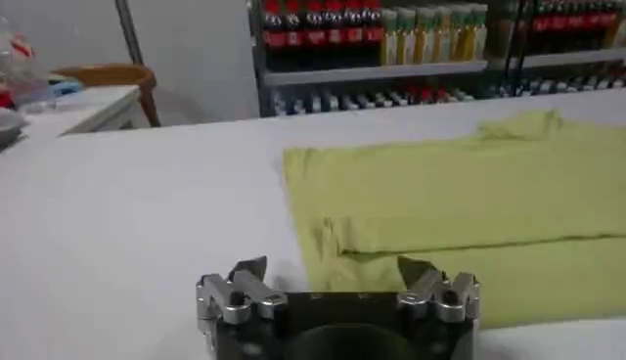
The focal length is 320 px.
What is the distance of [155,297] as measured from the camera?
0.731ft

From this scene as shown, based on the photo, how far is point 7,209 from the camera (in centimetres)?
33.3

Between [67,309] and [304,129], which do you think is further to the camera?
[304,129]

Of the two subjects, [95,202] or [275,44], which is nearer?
[95,202]

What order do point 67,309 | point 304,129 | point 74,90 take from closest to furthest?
point 67,309, point 304,129, point 74,90

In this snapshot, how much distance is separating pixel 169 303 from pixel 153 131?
383mm

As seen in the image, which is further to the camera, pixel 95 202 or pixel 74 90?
pixel 74 90

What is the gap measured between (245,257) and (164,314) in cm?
6.8

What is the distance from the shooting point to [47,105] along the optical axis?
0.672 metres

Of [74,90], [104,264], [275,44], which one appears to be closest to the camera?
[104,264]

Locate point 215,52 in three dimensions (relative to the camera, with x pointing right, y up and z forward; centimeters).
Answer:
(-50.5, 67.7, 165.3)

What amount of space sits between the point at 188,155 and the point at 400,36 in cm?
105.6

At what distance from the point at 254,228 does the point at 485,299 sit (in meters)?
0.185

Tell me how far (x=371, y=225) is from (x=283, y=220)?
7.9 cm

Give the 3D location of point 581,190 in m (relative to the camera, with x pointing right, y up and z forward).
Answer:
(0.260, -0.006, 0.311)

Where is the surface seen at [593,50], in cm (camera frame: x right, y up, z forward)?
(115.4, 55.2, 132.7)

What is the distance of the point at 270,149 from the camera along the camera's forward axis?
0.436 m

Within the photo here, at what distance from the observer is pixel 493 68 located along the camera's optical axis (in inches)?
50.17

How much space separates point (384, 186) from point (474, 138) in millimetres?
187

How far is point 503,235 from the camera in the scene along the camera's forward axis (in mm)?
259

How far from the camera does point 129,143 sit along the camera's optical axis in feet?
1.584

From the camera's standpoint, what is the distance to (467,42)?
1260 millimetres

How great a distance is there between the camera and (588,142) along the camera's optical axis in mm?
408
